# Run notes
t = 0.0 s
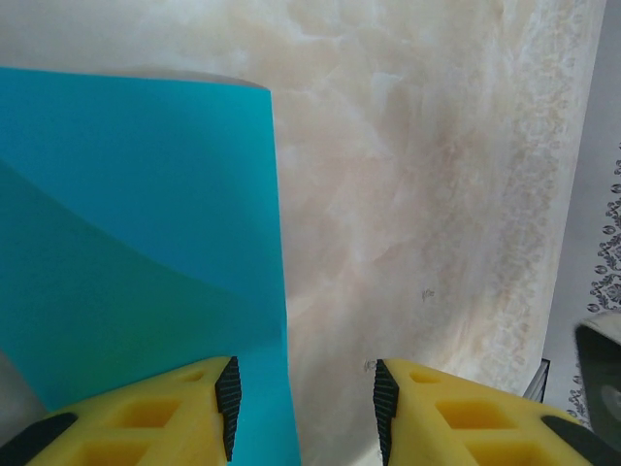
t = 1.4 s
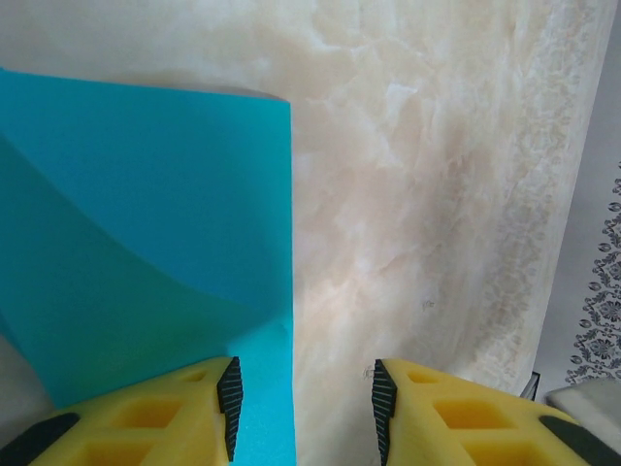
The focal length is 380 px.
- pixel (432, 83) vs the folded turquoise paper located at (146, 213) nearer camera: the folded turquoise paper located at (146, 213)
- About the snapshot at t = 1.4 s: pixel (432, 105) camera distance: 15.2 cm
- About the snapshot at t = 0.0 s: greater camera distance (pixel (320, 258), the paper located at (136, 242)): pixel (320, 258)
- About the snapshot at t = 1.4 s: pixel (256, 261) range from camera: 9.6 cm
